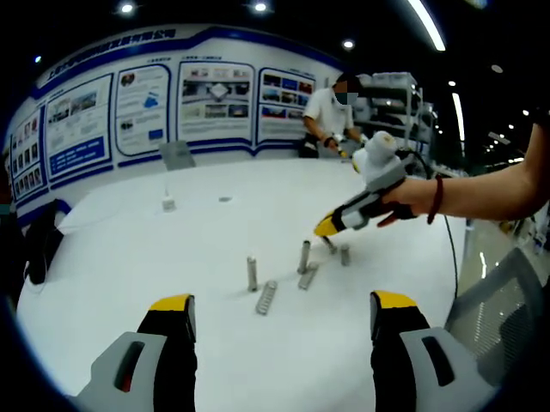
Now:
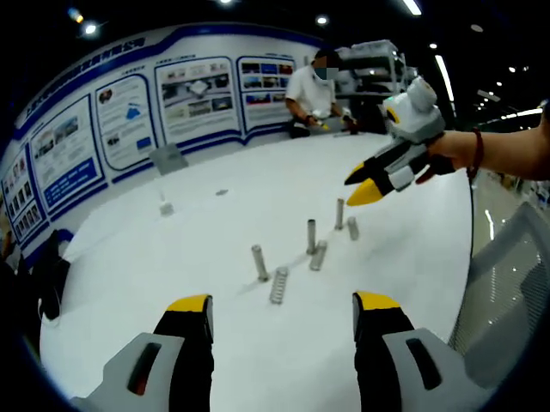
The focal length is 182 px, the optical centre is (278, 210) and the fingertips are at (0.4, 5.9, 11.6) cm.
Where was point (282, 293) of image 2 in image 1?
[269, 305]
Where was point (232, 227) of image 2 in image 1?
[230, 234]
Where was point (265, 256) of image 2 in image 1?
[257, 268]
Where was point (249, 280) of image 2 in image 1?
[239, 288]
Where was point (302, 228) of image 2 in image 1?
[297, 247]
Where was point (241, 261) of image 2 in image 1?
[233, 269]
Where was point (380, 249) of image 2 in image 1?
[368, 277]
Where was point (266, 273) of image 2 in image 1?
[256, 284]
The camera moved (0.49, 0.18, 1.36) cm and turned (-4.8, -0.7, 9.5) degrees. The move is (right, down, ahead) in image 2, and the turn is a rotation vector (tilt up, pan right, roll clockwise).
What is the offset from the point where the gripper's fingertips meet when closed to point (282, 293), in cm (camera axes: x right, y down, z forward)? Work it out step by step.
Match in image 1: (269, 305)
Lens distortion: small
Without the rotation = (269, 305) rotated by (4.8, 0.7, -9.5) degrees = (285, 286)
Shift in y = 286 - 293 = -7 px, too small to triangulate
Depth by eye ≈ 21.5 cm
Right of the camera ≈ 0.5 cm
Down from the camera ≈ 10.6 cm
Offset = (right, down, depth) - fingertips = (0.5, 10.6, 21.5) - (0.4, 5.9, 11.6) = (0.1, 4.7, 9.9) cm
Between the fingers? no
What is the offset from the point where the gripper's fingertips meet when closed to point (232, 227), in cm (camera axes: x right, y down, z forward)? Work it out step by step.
Match in image 1: (230, 234)
Lens distortion: small
Without the rotation = (230, 234) rotated by (4.8, 0.7, -9.5) degrees = (236, 226)
Shift in x = 236 - 232 = 4 px, too small to triangulate
Depth by eye ≈ 36.0 cm
Right of the camera ≈ -9.4 cm
Down from the camera ≈ 3.4 cm
Offset = (right, down, depth) - fingertips = (-9.4, 3.4, 36.0) - (0.4, 5.9, 11.6) = (-9.8, -2.5, 24.4) cm
Between the fingers? no
